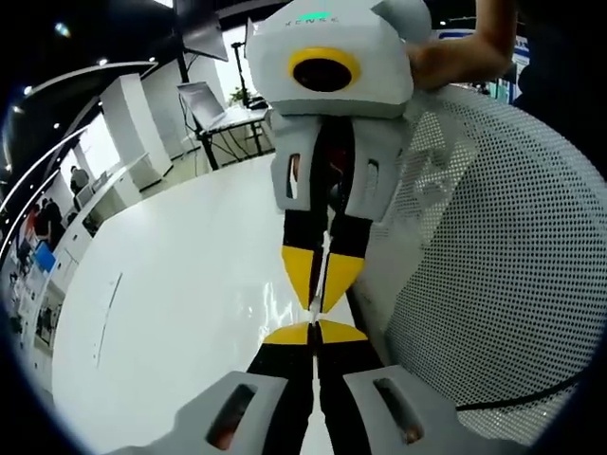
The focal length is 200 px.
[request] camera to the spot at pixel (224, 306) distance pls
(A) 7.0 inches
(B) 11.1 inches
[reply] (B) 11.1 inches
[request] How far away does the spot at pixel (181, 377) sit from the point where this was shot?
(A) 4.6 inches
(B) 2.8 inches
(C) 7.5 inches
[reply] (C) 7.5 inches
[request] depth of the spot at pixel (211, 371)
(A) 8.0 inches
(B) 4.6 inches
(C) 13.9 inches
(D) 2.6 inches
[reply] (A) 8.0 inches
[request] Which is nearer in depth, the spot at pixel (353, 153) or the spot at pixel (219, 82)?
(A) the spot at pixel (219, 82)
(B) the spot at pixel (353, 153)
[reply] (B) the spot at pixel (353, 153)
